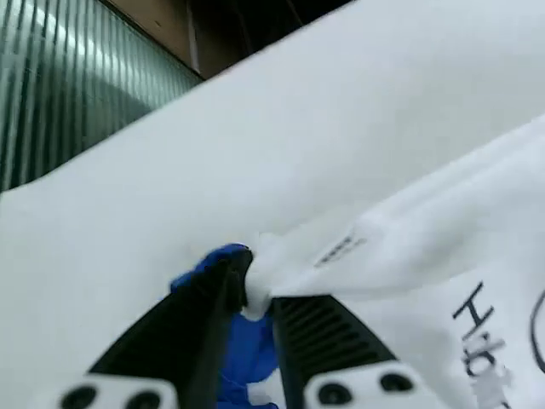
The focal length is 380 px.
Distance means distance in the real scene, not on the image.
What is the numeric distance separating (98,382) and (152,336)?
0.057 ft

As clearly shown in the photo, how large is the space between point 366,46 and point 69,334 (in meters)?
0.36

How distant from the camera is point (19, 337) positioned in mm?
383

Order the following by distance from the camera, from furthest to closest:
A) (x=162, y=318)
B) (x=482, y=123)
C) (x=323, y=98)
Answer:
1. (x=323, y=98)
2. (x=482, y=123)
3. (x=162, y=318)

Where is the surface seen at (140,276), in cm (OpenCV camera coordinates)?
(-11.4, 6.3, 33.4)

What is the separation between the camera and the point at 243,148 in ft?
1.06

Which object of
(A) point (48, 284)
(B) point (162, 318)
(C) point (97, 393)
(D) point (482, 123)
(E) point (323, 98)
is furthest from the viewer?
(A) point (48, 284)

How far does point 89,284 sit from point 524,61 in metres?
0.39

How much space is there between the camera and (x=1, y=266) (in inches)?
16.75

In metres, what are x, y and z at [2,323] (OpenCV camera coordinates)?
(-0.282, 0.124, 0.400)

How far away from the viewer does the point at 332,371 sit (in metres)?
0.08

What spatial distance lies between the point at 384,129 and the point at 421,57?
0.197ft

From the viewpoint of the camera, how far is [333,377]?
7.5cm

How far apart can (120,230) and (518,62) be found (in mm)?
340

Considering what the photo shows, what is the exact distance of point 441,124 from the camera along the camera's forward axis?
0.26 m

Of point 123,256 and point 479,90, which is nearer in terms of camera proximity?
point 479,90

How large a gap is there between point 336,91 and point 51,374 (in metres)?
0.35

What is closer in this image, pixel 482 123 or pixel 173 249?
pixel 482 123

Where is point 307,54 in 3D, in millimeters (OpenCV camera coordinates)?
(30, -125, 323)

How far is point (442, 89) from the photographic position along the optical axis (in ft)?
0.87

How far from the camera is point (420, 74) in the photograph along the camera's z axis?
0.903 ft

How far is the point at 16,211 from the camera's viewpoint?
0.44 metres

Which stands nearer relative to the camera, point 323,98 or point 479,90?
point 479,90
